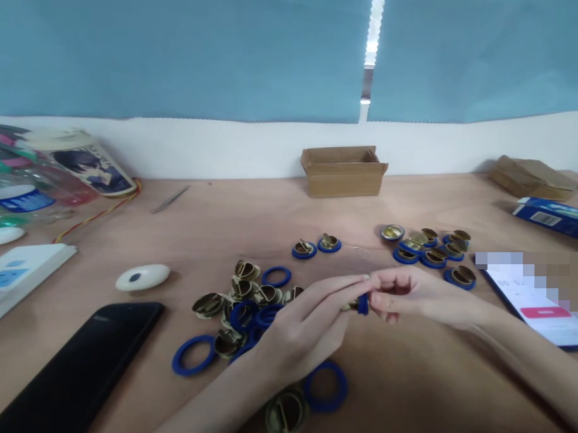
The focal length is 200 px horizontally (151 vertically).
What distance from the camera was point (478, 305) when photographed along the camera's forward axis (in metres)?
0.149

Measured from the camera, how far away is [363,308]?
176 mm

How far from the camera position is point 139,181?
2.186ft

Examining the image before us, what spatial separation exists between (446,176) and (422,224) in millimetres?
308

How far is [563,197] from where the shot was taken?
0.322 metres

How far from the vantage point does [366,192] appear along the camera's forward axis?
464 millimetres

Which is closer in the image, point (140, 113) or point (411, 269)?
point (411, 269)

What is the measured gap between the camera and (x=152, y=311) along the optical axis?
322mm

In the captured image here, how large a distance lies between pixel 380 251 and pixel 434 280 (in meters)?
0.151

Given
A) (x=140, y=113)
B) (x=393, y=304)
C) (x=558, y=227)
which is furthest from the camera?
(x=140, y=113)

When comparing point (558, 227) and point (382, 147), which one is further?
point (382, 147)

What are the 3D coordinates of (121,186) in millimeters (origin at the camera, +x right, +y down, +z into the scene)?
(-381, -96, 594)

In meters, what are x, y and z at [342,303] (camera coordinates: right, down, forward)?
(0.046, 0.099, 0.167)

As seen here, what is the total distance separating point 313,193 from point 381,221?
0.184m

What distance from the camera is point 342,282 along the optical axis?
0.183 metres

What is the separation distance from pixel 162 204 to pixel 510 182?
34.57 inches

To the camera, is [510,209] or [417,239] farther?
[510,209]

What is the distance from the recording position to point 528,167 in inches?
13.80

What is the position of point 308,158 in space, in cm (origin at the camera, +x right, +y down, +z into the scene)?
(4.9, -18.7, 48.2)

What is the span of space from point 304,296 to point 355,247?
19.7cm

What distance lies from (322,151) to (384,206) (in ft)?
0.767

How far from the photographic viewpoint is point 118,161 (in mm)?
659

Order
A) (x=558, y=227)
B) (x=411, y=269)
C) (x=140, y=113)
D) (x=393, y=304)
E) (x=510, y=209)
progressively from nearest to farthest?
(x=393, y=304) → (x=411, y=269) → (x=558, y=227) → (x=510, y=209) → (x=140, y=113)
